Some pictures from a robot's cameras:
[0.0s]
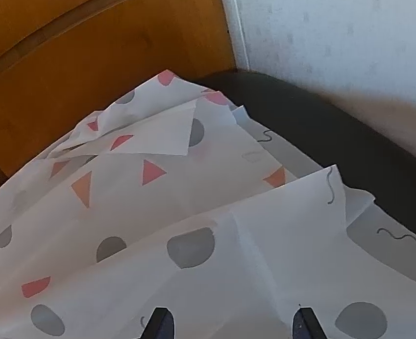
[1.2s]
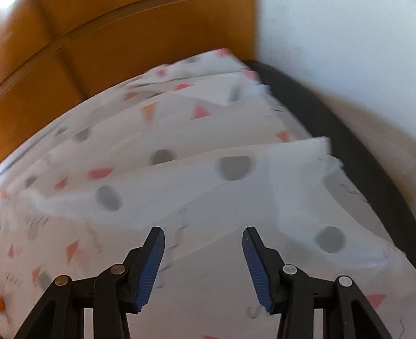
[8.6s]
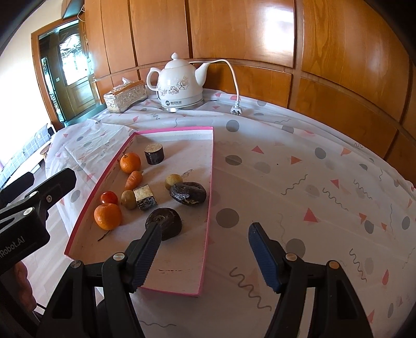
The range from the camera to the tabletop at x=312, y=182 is 25.4 centimetres.
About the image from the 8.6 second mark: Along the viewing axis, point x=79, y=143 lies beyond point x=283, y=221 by 21.8 centimetres.
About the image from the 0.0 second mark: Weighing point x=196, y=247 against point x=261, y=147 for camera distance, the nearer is point x=196, y=247.
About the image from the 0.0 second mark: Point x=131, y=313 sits 18.6 centimetres from the camera.
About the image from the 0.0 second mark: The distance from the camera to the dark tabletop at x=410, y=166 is 24.8 centimetres.
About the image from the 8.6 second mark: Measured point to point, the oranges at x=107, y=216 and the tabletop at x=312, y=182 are 34.1 centimetres apart.
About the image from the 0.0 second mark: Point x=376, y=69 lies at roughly 27.0 centimetres from the camera.
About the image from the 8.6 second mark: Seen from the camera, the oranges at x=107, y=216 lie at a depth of 17.9 centimetres.
